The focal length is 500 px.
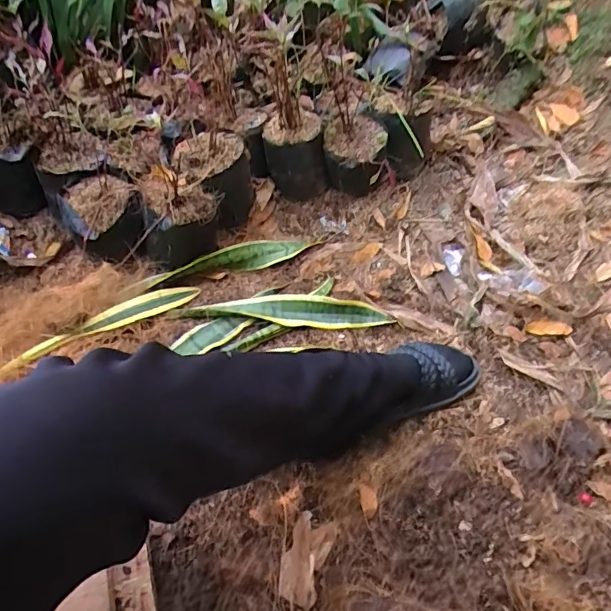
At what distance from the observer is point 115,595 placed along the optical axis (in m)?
0.50

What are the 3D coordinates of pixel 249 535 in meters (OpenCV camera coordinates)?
(-0.063, 0.259, 0.557)

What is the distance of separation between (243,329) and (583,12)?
0.90m

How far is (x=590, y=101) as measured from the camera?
0.90 m

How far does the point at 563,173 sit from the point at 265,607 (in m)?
0.81

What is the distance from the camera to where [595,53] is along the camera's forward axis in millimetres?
931

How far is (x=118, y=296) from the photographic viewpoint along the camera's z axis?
2.400 ft

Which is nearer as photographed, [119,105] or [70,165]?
[70,165]

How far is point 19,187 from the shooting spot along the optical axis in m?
0.80

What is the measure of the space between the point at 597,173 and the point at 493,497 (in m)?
0.60

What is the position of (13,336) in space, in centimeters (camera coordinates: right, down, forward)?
(-38.9, 4.2, 65.9)

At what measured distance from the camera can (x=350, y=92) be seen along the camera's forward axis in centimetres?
86.4

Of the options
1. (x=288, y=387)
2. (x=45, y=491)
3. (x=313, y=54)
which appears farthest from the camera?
(x=313, y=54)

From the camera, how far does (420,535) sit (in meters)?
0.54

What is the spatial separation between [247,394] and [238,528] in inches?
9.56

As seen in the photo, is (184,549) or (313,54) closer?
(184,549)

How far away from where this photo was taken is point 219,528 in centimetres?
56.1

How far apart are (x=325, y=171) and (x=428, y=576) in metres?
0.62

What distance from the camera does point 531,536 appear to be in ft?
1.68

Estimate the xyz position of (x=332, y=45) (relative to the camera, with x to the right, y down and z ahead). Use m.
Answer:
(0.047, -0.447, 0.852)

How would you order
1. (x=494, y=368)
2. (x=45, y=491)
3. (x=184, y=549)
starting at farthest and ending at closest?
1. (x=494, y=368)
2. (x=184, y=549)
3. (x=45, y=491)

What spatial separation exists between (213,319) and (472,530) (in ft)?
1.42

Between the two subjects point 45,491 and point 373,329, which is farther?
point 373,329
